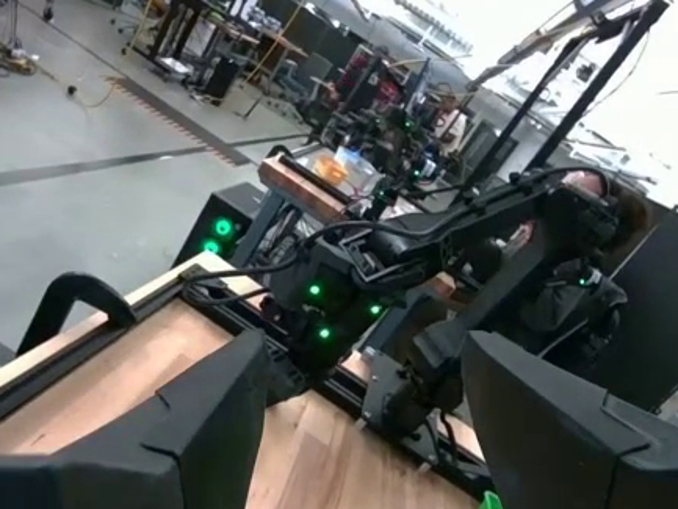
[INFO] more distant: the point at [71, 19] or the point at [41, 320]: the point at [71, 19]
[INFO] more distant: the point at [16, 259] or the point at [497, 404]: the point at [16, 259]
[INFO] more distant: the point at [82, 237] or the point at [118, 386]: the point at [82, 237]
